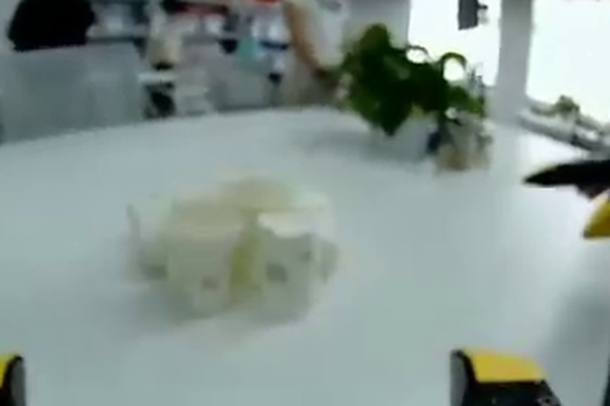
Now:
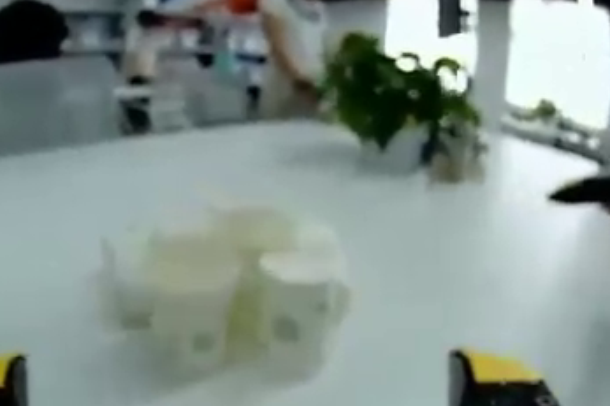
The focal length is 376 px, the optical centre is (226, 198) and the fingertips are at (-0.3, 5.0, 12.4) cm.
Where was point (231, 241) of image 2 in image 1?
[240, 209]
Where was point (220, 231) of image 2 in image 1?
[233, 203]
